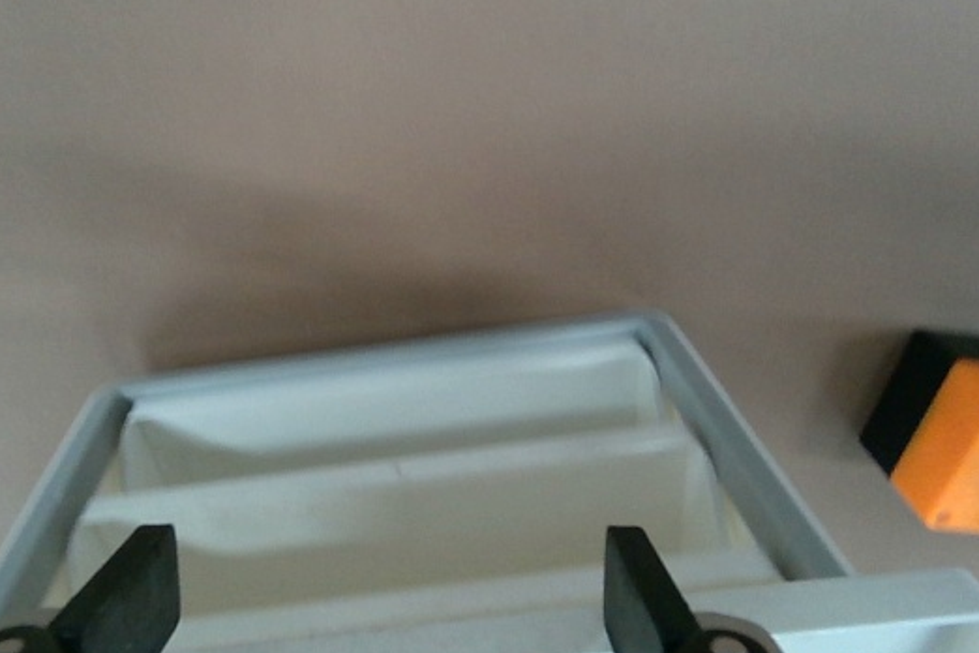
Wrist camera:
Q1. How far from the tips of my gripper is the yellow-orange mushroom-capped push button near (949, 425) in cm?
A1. 31.1

